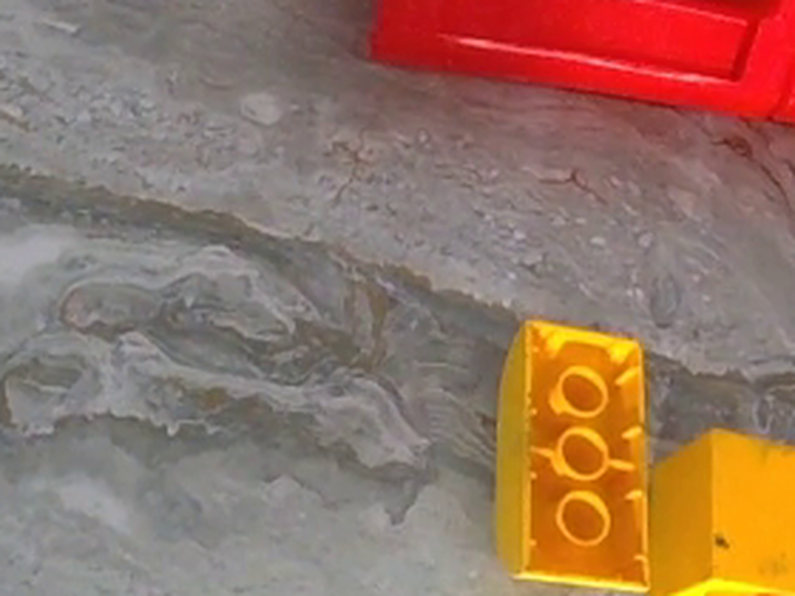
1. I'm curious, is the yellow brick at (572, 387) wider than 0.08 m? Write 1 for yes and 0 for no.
0
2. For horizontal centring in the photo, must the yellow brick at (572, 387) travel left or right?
left
